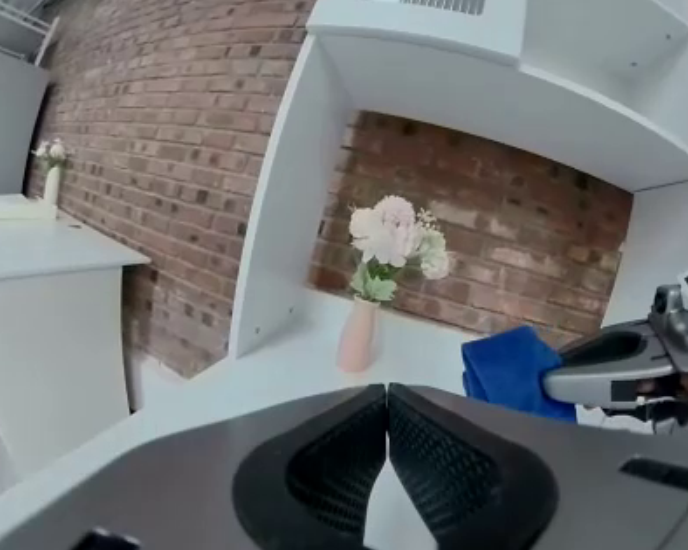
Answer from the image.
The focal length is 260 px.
Prompt: Say how far the blue cloth at (516, 364) is from point (453, 376). Give it in cm.
Response: 34.0 centimetres

Prompt: Which is the closer of the two, point (453, 376) or the blue cloth at (516, 364)?
Response: The blue cloth at (516, 364)

Prompt: Give me the depth of point (432, 191). Give it in cm.
Response: 57.4 centimetres

Prompt: Measure point (542, 49) to point (531, 365), straight line. Give it in cm.
Response: 70.5 centimetres

Prompt: Can you tell how far point (542, 49) is from the camera in cm?
Response: 38.4 centimetres

Prompt: For the log: distance between point (486, 215) and point (397, 364) in cm?
Response: 39.2 centimetres

Prompt: Ranking point (397, 364) and point (531, 365) by distance from the camera, which comes out farther?
Response: Point (397, 364)

